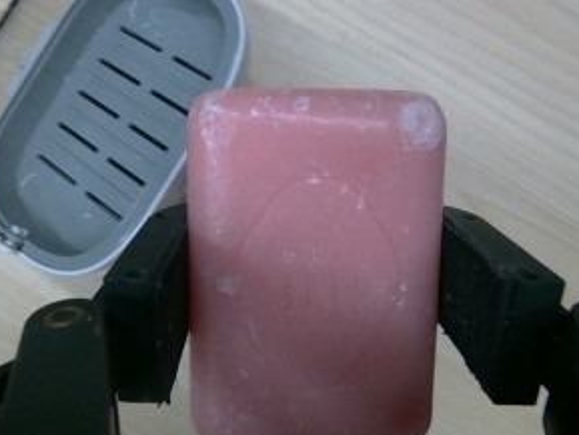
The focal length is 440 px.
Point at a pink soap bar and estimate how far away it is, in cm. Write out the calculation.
Location: (315, 163)
Endpoints: (191, 269), (437, 269)
Apparent span = 437 − 191 = 246 px
Physical span ≈ 4.8 cm
Distance = focal length × physical span ÷ apparent span = 440 × 4.8 ÷ 246 = 8.6 cm
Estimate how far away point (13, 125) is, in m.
0.18
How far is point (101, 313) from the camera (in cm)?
6.8
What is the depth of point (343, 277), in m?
0.08
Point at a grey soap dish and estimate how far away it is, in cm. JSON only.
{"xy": [61, 153], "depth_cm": 18.6}
